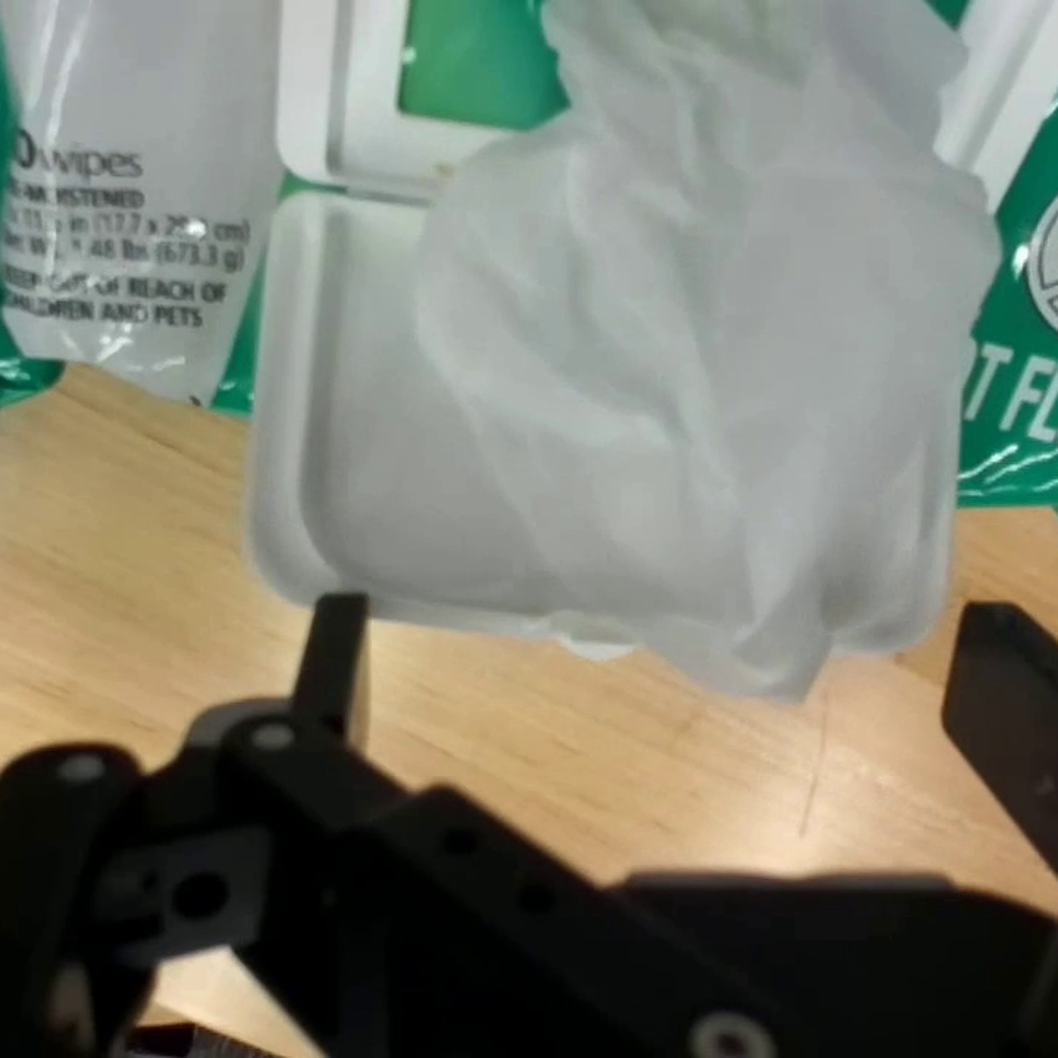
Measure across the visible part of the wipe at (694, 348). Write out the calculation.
Actual span ~ 7.4 cm
Opposite edges: (418, 348), (970, 348)
Apparent span = 970 - 418 = 552 px
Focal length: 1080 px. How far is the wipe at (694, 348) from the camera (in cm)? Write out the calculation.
Depth = focal length * actual span / apparent span = 1080 * 7.4 / 552 = 14.5 cm
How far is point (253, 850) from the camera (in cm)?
11.0
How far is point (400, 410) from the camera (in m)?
0.153
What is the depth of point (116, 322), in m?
0.166
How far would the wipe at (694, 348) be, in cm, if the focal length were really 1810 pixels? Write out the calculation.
Depth = focal length * actual span / apparent span = 1810 * 7.4 / 552 = 24.3 cm
